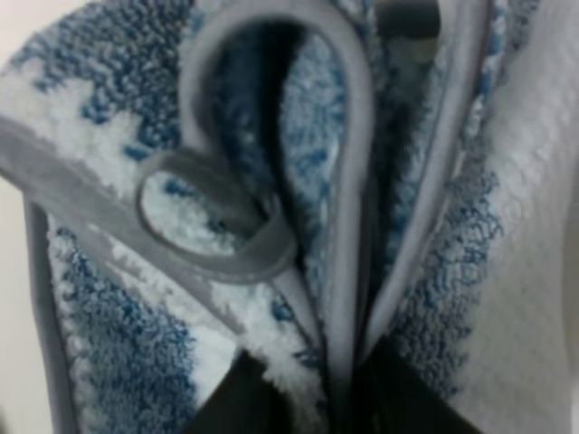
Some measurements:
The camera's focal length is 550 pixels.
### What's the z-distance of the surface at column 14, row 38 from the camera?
about 207 mm

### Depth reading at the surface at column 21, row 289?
about 237 mm

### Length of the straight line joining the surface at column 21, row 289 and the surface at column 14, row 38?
about 103 mm

